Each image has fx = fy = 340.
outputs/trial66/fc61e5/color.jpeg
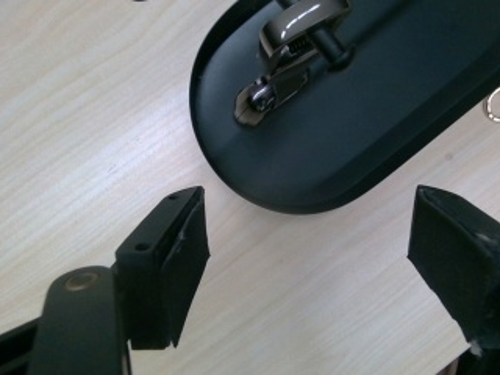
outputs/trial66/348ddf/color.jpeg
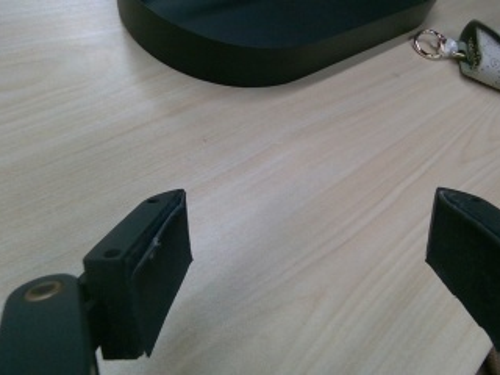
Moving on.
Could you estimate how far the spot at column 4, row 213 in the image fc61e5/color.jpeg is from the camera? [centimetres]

25.2

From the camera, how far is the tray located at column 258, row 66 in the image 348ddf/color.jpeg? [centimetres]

19.7

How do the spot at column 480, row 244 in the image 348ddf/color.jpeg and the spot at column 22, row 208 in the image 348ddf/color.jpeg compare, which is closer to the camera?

spot at column 480, row 244 in the image 348ddf/color.jpeg

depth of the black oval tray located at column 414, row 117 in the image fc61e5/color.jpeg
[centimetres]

25.3

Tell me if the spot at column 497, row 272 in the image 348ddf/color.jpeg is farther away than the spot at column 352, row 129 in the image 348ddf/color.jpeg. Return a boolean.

False

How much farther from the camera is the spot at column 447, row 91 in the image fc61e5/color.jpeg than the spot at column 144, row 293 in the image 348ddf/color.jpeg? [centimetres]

17.9

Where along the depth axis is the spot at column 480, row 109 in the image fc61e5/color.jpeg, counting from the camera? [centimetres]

25.7

